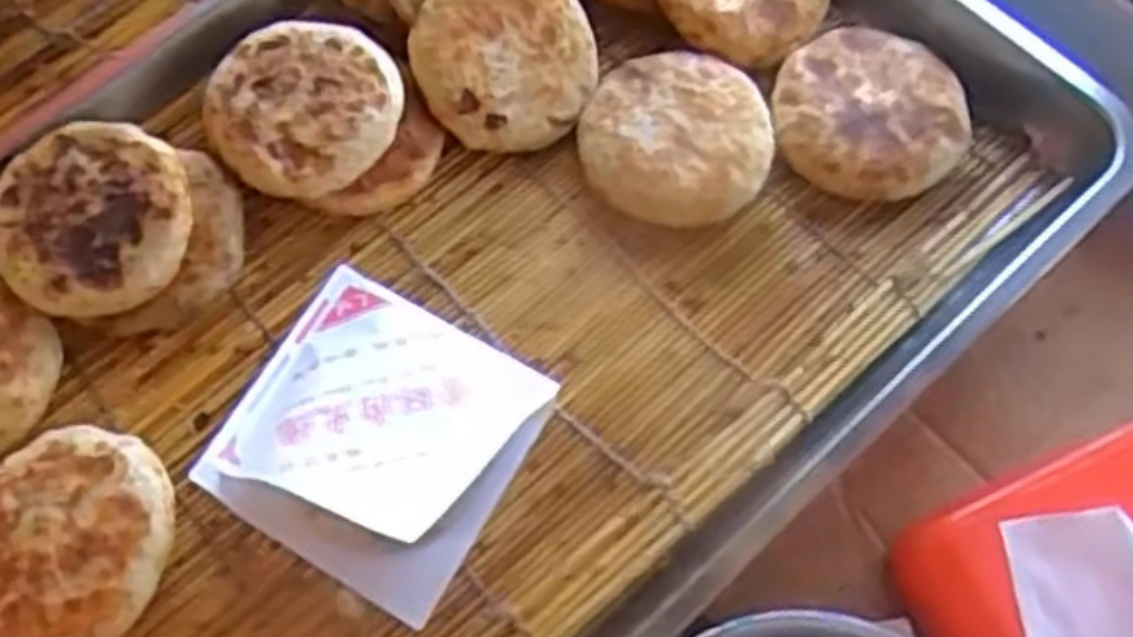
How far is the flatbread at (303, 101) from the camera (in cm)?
61.3
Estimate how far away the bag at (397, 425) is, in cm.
55.3
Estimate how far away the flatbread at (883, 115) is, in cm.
62.6
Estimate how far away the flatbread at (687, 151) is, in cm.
62.3
